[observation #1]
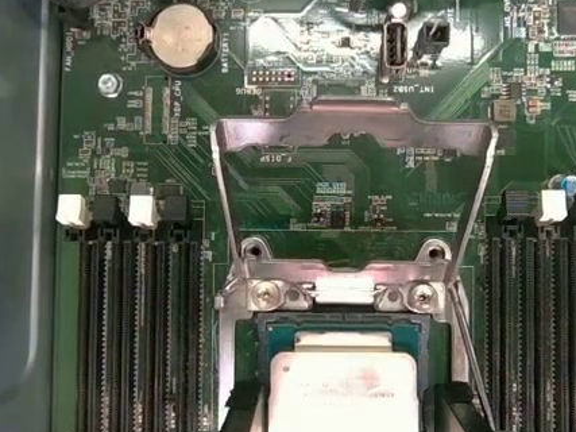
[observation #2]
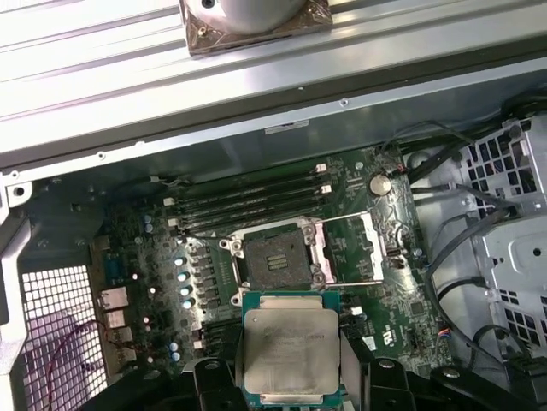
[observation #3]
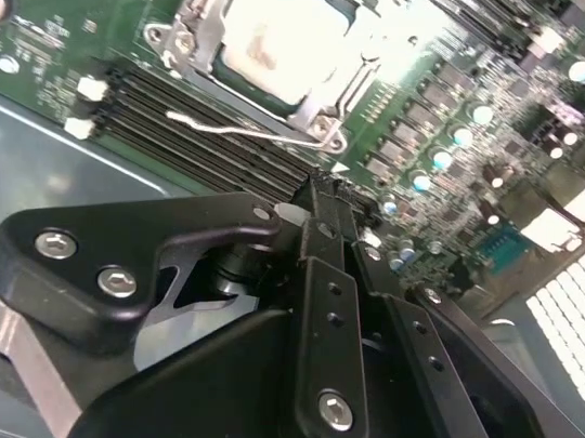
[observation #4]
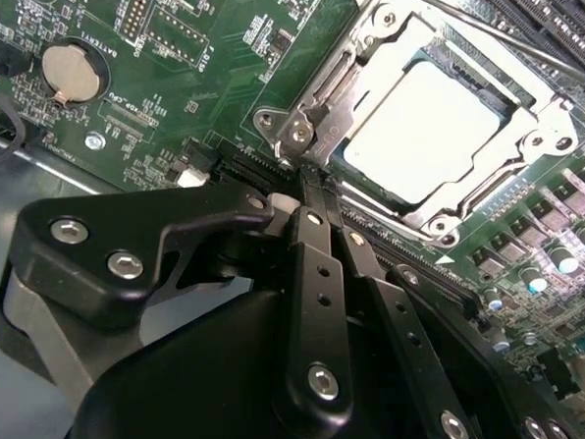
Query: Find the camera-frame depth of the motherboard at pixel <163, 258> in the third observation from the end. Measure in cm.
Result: 33.0 centimetres
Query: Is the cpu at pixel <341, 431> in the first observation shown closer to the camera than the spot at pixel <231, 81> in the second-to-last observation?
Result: yes
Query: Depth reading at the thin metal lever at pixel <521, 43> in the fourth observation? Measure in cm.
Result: 12.2 centimetres
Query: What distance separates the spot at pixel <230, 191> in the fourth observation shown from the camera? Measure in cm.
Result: 10.9 centimetres
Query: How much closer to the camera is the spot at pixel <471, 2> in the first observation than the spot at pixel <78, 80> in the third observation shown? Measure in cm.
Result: 3.2 centimetres
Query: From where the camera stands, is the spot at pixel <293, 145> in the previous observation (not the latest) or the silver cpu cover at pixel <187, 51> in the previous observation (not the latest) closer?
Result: the silver cpu cover at pixel <187, 51> in the previous observation (not the latest)
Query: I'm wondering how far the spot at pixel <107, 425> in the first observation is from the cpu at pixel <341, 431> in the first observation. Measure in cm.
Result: 7.2 centimetres
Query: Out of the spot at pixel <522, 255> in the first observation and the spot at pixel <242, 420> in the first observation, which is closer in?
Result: the spot at pixel <242, 420> in the first observation
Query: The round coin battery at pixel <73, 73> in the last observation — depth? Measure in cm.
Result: 13.1 centimetres
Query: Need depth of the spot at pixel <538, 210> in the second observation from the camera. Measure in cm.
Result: 25.6 centimetres
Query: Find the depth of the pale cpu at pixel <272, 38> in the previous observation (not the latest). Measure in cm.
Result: 17.5 centimetres
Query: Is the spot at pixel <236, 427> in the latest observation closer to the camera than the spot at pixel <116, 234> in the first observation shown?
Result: yes
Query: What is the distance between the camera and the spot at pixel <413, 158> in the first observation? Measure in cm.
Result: 16.3 centimetres
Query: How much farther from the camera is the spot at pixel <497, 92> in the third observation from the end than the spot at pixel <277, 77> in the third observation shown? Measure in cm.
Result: 6.5 centimetres
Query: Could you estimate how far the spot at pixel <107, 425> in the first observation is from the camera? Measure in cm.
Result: 16.8 centimetres
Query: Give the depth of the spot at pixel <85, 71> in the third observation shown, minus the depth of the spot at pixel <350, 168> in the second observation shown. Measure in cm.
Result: -14.2 centimetres
